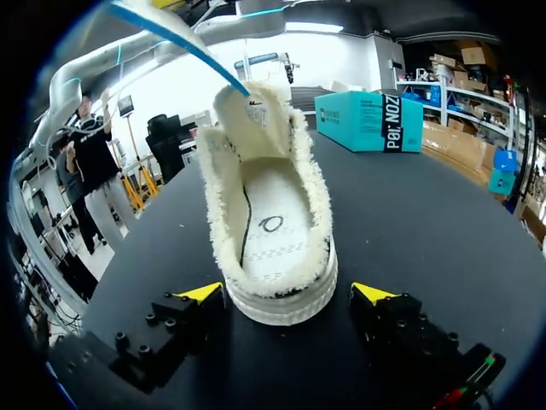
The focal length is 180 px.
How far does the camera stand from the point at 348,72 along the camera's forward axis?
2.315 m

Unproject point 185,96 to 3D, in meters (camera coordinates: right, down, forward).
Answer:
(-1.784, -2.196, 2.316)

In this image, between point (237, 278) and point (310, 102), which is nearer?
point (237, 278)

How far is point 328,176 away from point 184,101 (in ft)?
11.391

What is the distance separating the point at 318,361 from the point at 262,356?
33mm

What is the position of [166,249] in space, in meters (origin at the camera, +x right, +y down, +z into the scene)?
(-0.132, 0.036, 0.168)

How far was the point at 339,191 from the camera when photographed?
0.743ft

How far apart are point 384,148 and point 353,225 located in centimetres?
31.1

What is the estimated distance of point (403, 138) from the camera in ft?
1.126

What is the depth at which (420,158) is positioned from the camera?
335mm

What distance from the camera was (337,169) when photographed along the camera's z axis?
291 millimetres

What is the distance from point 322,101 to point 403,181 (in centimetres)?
40.8

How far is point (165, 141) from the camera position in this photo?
149.9 cm

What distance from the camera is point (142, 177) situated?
7.745ft

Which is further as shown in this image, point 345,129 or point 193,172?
point 193,172

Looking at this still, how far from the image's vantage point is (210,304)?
0.253 feet

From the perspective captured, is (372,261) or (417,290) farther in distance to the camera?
(372,261)
